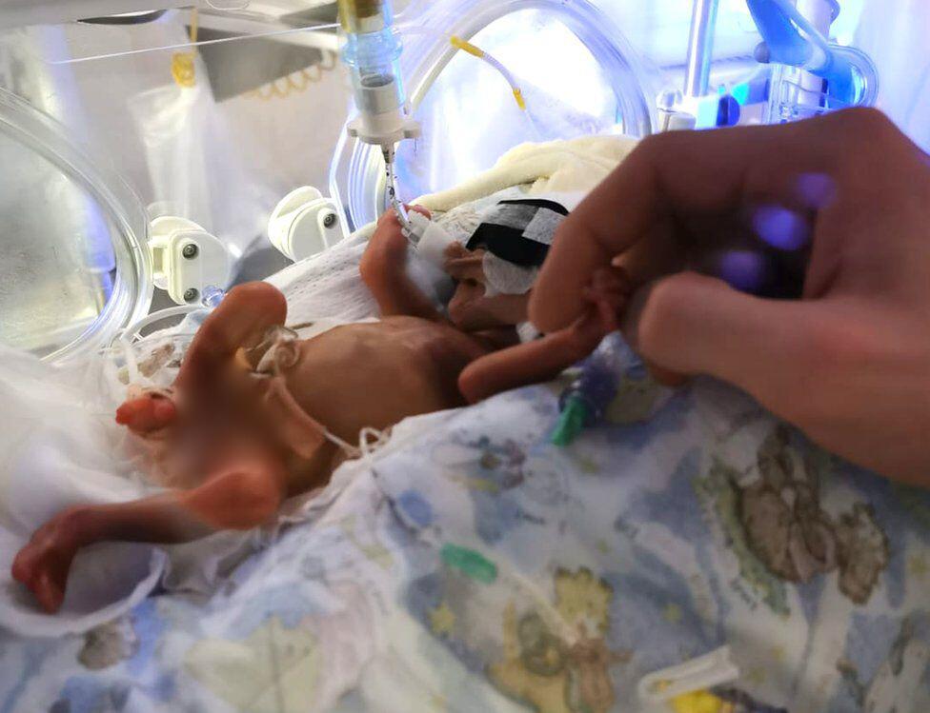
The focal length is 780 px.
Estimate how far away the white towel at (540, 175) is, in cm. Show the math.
Opposite edges: (413, 203), (637, 140)
Real size ≈ 10.1 cm
Size in the image = √((637 − 413)² + (203 − 140)²) = 233 px
Distance = focal length × real size ÷ size in the image = 780 × 10.1 ÷ 233 = 33.8 cm
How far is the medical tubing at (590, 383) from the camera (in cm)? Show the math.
Opposite edges: (618, 338), (553, 443)
Real size ≈ 3.0 cm
Size in the image = √((618 − 553)² + (443 − 338)²) = 123 px
Distance = focal length × real size ÷ size in the image = 780 × 3.0 ÷ 123 = 19.0 cm
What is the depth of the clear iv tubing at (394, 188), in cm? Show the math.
Opposite edges: (382, 145), (410, 242)
Real size ≈ 4.0 cm
Size in the image = √((410 − 382)² + (242 − 145)²) = 101 px
Distance = focal length × real size ÷ size in the image = 780 × 4.0 ÷ 101 = 30.9 cm
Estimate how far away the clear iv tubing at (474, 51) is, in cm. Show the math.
Opposite edges: (406, 81), (520, 84)
Real size ≈ 5.5 cm
Size in the image = √((520 − 406)² + (84 − 81)²) = 114 px
Distance = focal length × real size ÷ size in the image = 780 × 5.5 ÷ 114 = 37.6 cm
